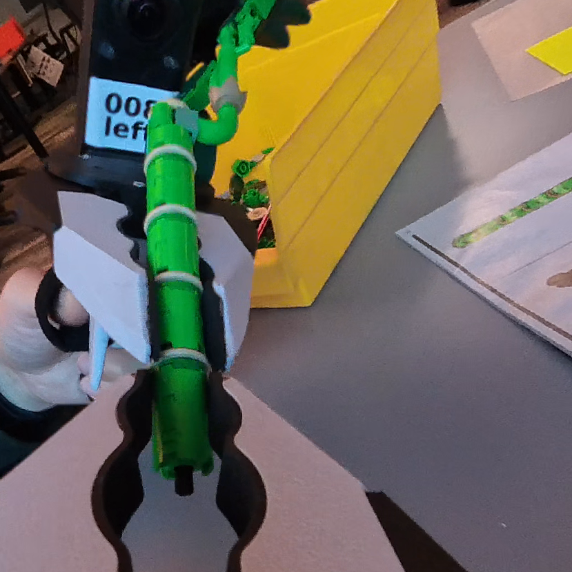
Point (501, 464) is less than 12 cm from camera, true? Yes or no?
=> No
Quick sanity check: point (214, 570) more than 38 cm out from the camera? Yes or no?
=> No
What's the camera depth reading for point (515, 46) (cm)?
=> 58.6 cm
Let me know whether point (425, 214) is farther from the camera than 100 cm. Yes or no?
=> No
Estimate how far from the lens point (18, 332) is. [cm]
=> 24.7 cm
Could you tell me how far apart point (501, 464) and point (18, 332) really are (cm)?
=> 22.0 cm
